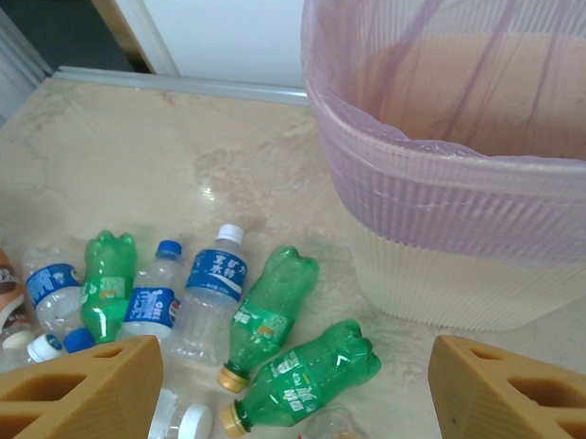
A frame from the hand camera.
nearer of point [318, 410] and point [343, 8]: Point [343, 8].
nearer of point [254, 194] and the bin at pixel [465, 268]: The bin at pixel [465, 268].
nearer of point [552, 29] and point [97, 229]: Point [552, 29].
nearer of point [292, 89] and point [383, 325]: Point [383, 325].
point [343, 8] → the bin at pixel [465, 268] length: 198 millimetres.
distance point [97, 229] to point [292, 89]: 385 millimetres.
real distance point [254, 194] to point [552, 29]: 376 millimetres.
